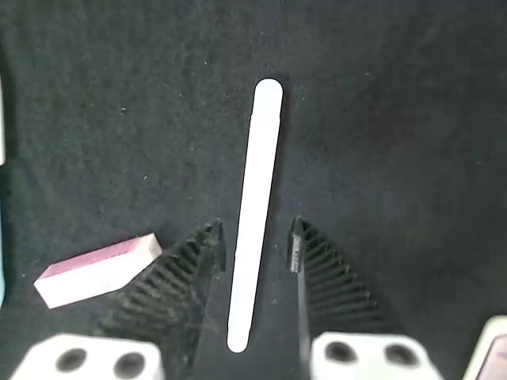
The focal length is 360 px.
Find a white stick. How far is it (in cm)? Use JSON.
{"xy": [255, 214], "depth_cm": 16.7}
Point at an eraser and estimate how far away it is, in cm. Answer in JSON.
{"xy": [99, 270], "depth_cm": 16.9}
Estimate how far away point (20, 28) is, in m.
0.143
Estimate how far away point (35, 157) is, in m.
0.161
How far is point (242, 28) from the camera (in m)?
0.142
